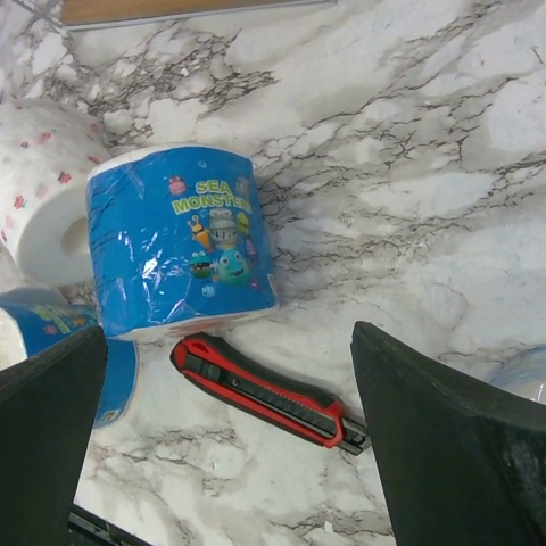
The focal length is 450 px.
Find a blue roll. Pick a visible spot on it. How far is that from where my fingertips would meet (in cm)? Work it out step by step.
Where the fingertips would meet: pixel (226, 334), depth ≈ 14.9 cm
Blue roll: pixel (178, 236), depth ≈ 24.1 cm
Forward = object depth - fingertip depth = 24.1 - 14.9 = 9.2 cm
Right of the fingertips ≈ -3.0 cm
Down from the fingertips ≈ -4.1 cm
Total distance = sqrt(forward^2 + right^2 + down^2) = sqrt(9.2^2 + (-3.0)^2 + (-4.1)^2) = 10.5 cm
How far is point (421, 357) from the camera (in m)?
0.107
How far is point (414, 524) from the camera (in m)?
0.094
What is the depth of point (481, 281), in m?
0.249
